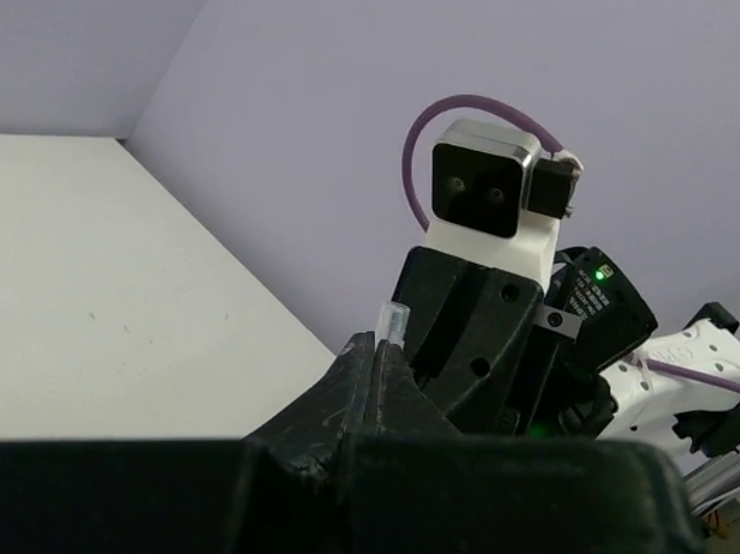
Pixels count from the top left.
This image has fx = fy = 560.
farther from camera: point column 107, row 107 or point column 198, row 329? Reply in plain English. The more distant is point column 107, row 107.
Tell me the distance between the camera and point column 261, row 138. Reply in plain English. Roughly 861 mm.
Point column 412, row 97 is how far from the camera? Reply in plain English. I'd say 766 mm.
Say whether point column 722, row 4 is located less than 850 mm from the camera that shot this. True or false? True.
From the camera, how far is point column 279, row 7? Reply in plain English. Its depth is about 807 mm.
Give me the depth of point column 92, row 83. Reply in plain English. The camera is 804 mm from point column 92, row 83.
